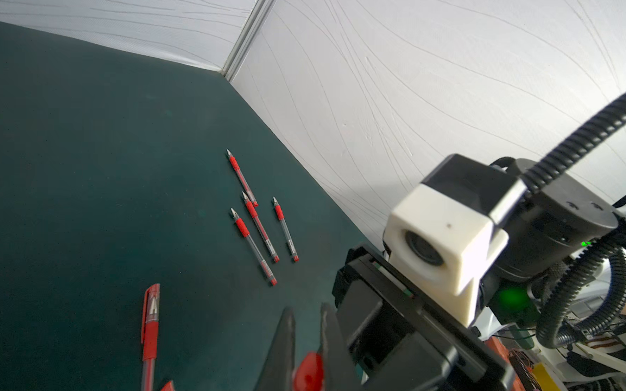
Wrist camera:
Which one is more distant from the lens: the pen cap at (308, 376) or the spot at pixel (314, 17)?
spot at pixel (314, 17)
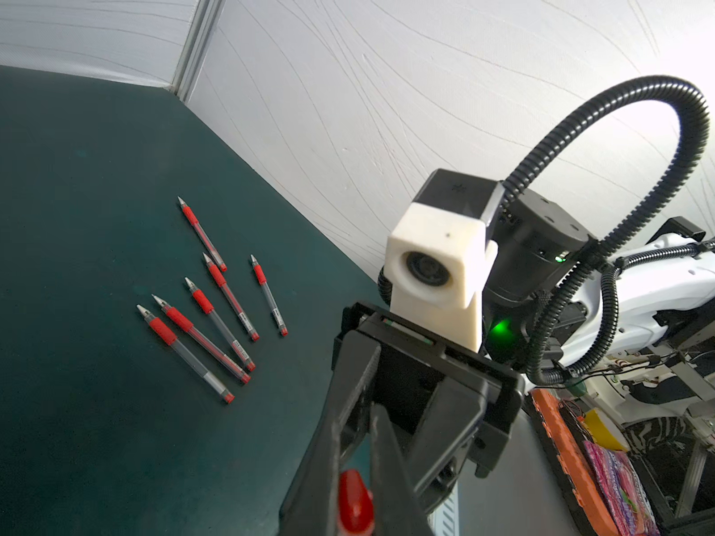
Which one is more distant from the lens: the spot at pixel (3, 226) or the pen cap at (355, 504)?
spot at pixel (3, 226)
